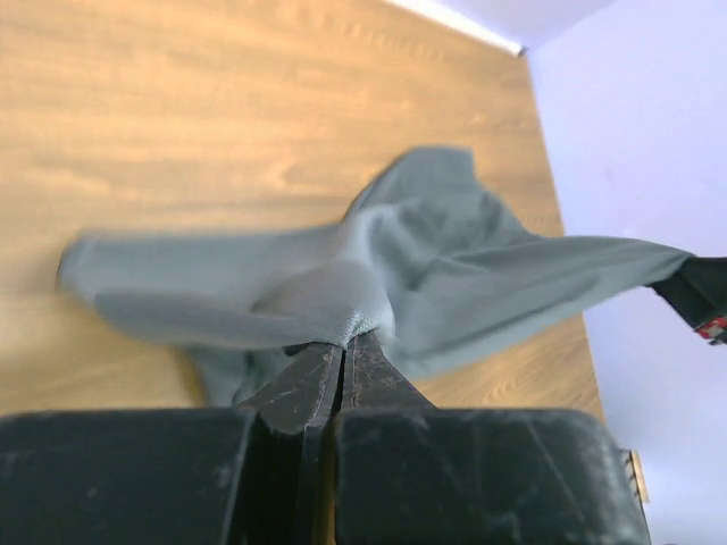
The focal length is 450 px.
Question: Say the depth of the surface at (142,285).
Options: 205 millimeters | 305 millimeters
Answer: 305 millimeters

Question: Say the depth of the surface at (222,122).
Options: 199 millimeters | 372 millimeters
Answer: 372 millimeters

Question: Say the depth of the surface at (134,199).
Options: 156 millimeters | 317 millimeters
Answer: 317 millimeters

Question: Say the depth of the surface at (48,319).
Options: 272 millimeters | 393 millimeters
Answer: 272 millimeters

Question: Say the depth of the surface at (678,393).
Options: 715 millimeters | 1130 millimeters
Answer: 715 millimeters

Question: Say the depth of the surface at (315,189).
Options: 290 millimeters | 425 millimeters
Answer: 425 millimeters

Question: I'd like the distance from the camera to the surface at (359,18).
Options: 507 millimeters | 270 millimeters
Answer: 507 millimeters

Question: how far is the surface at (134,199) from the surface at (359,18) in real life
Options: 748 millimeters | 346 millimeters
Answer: 346 millimeters

